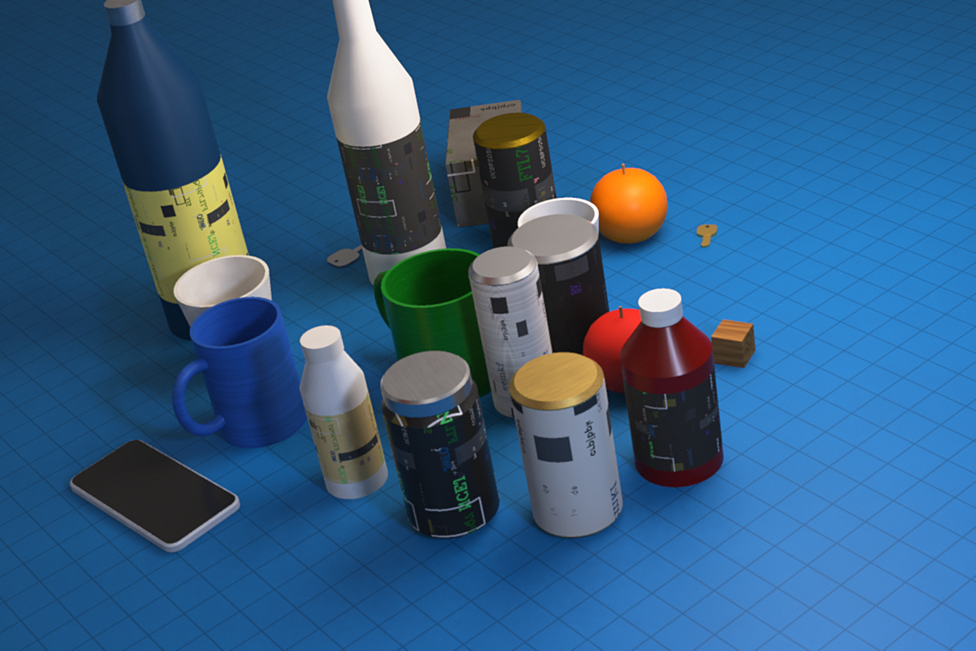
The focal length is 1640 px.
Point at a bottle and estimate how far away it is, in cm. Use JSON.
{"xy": [340, 416], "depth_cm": 121.0}
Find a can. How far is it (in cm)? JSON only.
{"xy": [512, 170], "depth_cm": 145.4}
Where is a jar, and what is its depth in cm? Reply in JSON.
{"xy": [439, 444], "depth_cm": 114.0}
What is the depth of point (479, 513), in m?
1.18
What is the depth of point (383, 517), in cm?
122.7
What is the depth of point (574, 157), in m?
1.66
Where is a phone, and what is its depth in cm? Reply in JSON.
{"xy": [155, 495], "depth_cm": 128.2}
